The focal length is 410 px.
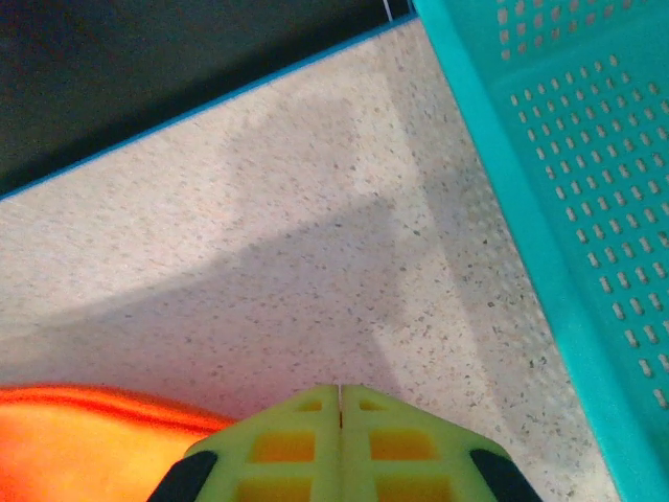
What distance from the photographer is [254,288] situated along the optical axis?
0.307 m

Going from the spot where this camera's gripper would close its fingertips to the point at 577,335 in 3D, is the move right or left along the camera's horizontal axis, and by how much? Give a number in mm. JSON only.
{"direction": "right", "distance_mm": 78}

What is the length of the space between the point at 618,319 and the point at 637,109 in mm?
132

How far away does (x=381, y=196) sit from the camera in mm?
294

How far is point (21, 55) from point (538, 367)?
45.2 cm

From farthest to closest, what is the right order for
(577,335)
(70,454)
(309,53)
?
(309,53) → (70,454) → (577,335)

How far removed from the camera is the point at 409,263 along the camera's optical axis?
10.65 inches

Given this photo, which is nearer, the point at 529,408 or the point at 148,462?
the point at 529,408

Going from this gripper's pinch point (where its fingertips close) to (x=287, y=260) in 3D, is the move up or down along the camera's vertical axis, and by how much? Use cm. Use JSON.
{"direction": "up", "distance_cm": 3.0}

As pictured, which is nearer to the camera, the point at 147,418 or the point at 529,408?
the point at 529,408

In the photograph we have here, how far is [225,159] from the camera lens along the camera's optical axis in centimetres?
36.0

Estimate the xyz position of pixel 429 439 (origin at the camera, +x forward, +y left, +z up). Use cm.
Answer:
(6.8, -1.6, -3.1)

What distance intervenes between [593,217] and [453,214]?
0.080 m

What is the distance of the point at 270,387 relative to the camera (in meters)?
0.278

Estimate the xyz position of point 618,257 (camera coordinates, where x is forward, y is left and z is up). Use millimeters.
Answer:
(226, -157, -1)

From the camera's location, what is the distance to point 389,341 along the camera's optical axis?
25.9cm

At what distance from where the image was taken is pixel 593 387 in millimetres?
128

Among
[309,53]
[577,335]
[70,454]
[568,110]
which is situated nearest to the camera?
[577,335]

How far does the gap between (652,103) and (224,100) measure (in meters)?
0.333

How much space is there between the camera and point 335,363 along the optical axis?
0.876 ft

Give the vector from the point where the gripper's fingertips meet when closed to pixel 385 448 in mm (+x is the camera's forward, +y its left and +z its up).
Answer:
(-22, -7, 1)

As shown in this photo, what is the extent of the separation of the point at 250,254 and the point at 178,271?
69mm

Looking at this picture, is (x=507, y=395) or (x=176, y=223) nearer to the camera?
(x=507, y=395)

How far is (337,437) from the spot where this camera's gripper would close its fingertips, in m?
0.027

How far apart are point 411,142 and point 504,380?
0.172 m

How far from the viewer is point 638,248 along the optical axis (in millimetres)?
225

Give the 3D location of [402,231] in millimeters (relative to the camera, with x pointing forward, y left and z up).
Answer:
(279, -45, 16)
